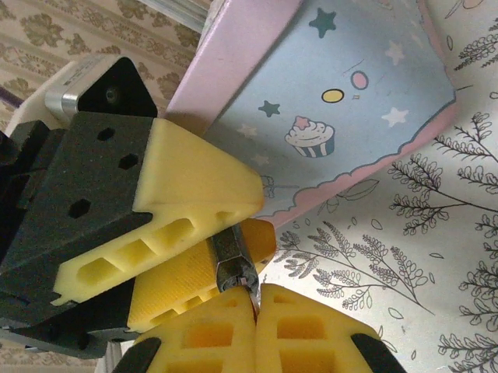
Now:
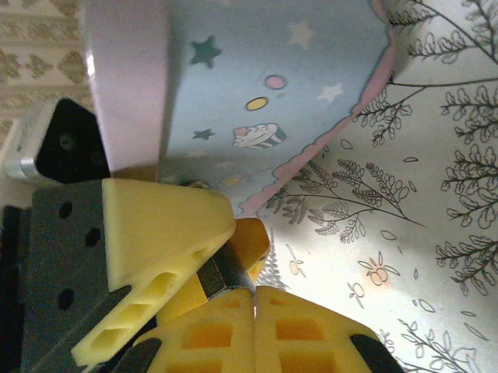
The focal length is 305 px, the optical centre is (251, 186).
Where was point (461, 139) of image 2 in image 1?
[487, 253]
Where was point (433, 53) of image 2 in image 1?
[479, 181]
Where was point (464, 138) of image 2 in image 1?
[491, 253]
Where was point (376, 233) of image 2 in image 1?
[383, 308]
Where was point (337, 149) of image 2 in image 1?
[365, 225]
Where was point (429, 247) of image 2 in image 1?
[434, 334]
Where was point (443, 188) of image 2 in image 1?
[461, 287]
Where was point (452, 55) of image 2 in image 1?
[495, 188]
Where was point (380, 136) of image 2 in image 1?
[413, 228]
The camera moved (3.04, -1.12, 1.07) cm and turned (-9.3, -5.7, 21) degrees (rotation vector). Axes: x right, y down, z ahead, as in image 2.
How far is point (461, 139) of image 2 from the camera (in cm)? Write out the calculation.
Same point in image 1: (487, 253)
Lens distortion: small
Without the rotation = (487, 253) rotated by (9.3, 5.7, -21) degrees = (540, 105)
Disparity in x = 540 - 461 = 79 px
Pixels from centre = 540 - 251 = 289 px
Depth = (focal length · move right - pixels from centre · move ahead) / disparity = (305 · 3.04 - 289 · 1.07) / 79 = (927.2 - 309.23) / 79 = 617.97 / 79 = 7.8 cm
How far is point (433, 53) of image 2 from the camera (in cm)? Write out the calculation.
Same point in image 1: (479, 181)
Lens distortion: small
Without the rotation = (479, 181) rotated by (9.3, 5.7, -21) degrees = (511, 31)
Disparity in x = 511 - 433 = 78 px
Pixels from centre = 511 - 251 = 260 px
Depth = (focal length · move right - pixels from centre · move ahead) / disparity = (305 · 3.04 - 260 · 1.07) / 78 = (927.2 - 278.2) / 78 = 649 / 78 = 8.3 cm
